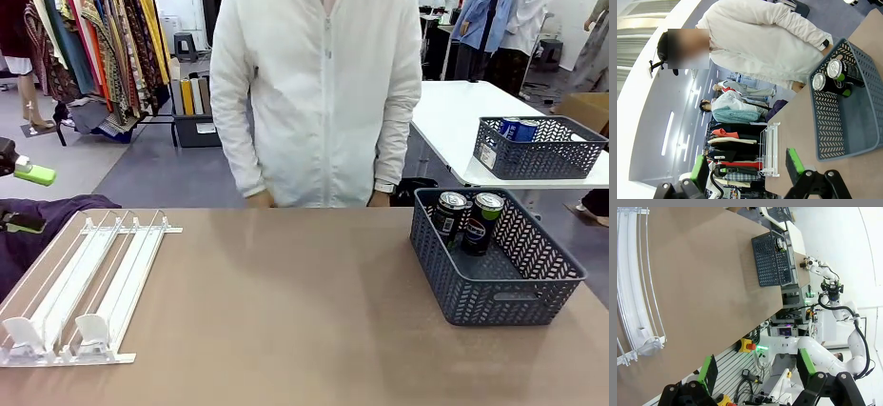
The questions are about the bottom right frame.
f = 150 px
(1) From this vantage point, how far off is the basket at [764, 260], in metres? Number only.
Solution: 0.741
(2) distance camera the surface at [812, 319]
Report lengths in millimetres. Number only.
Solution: 2777
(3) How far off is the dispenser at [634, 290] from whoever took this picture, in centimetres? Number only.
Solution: 27.7
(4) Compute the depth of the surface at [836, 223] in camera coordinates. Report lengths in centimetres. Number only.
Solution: 303.3
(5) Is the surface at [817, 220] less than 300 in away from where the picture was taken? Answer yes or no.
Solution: yes
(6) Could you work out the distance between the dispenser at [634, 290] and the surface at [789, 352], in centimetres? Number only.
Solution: 85.9
